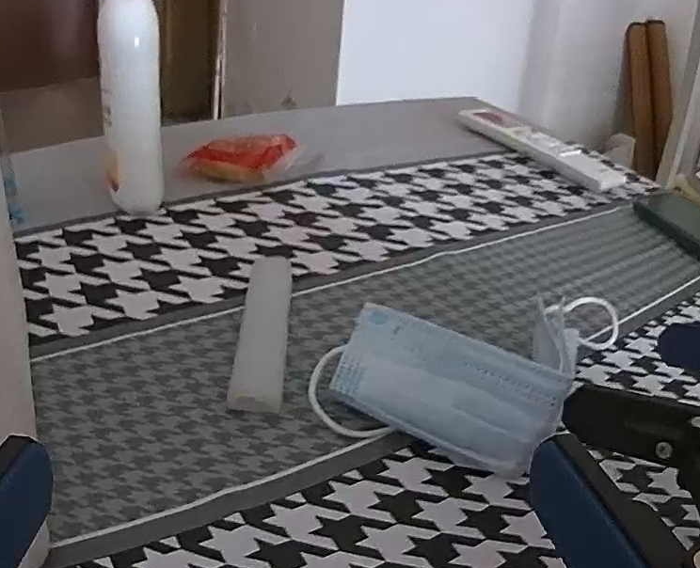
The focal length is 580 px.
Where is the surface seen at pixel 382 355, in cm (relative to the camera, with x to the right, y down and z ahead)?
(1.3, 2.9, 23.3)

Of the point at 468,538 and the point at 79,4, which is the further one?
the point at 79,4

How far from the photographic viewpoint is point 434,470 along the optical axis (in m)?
0.222

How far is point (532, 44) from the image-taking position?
1.747 metres

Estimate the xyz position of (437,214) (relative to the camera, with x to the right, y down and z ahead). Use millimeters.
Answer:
(64, -49, 414)

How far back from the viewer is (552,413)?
0.207m

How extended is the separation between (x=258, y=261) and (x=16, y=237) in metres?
0.167

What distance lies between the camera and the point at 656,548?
0.073 m

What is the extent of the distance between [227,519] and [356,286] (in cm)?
16.4

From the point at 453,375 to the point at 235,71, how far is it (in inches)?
78.35

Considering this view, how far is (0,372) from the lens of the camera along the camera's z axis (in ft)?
0.495

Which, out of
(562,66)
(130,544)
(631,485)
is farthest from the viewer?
(562,66)

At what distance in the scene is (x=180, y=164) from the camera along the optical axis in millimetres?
445

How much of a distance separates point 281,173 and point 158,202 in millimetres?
104

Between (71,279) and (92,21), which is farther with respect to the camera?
(92,21)

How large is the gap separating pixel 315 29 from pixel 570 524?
1.572m

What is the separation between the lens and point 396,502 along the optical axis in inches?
8.18

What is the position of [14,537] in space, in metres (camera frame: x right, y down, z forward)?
(-0.057, 0.045, 0.082)

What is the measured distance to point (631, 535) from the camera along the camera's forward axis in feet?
0.252

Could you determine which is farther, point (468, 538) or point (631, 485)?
point (631, 485)

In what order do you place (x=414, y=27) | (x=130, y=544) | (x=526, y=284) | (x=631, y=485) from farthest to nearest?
(x=414, y=27) > (x=526, y=284) > (x=631, y=485) > (x=130, y=544)

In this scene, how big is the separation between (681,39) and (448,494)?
2.762 m

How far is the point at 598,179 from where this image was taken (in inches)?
18.71
